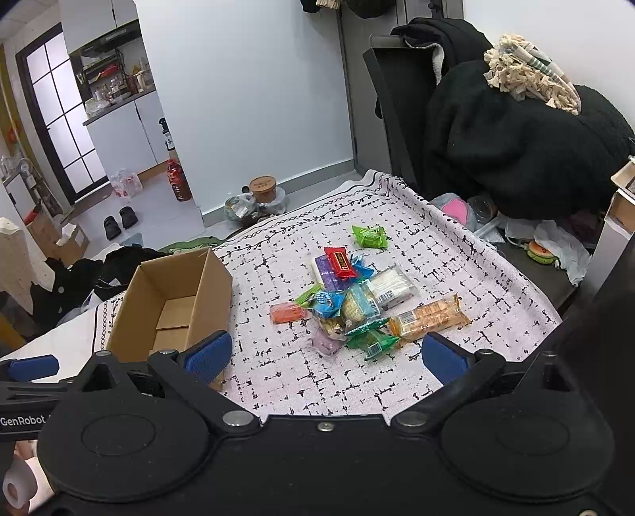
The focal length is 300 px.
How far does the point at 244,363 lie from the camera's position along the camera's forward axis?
386 millimetres

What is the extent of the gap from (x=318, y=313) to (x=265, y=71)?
127.0 cm

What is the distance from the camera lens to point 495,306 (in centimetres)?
36.5

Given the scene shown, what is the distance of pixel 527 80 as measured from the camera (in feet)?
1.16

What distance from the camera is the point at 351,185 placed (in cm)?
66.7

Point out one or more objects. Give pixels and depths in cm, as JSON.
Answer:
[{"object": "open cardboard box", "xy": [175, 301], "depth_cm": 49.0}]

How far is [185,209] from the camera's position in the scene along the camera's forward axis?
1651mm

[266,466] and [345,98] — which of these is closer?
[266,466]

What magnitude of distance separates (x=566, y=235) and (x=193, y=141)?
4.779 feet

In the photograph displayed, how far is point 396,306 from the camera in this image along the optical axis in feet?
1.35

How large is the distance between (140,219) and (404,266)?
185.6 cm

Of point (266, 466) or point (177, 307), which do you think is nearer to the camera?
point (266, 466)

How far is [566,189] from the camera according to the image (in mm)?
346

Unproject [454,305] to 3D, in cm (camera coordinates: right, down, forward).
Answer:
(16.6, 5.8, 35.8)

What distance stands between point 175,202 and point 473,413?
2.02m

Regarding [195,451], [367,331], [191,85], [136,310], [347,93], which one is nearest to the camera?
[195,451]

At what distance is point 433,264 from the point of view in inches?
17.62

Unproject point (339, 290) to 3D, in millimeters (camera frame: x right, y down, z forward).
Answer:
(19, 42, 417)
